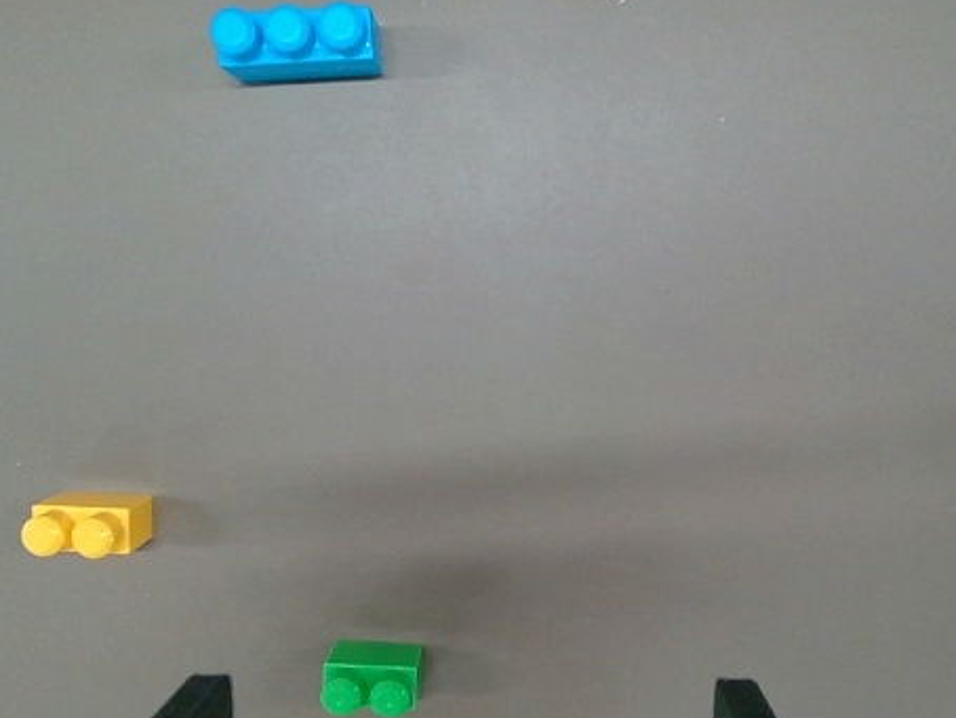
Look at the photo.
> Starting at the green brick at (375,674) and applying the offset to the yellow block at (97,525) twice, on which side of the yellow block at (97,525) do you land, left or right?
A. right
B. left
B
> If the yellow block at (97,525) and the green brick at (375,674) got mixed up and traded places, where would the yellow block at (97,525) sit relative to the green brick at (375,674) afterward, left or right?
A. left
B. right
B
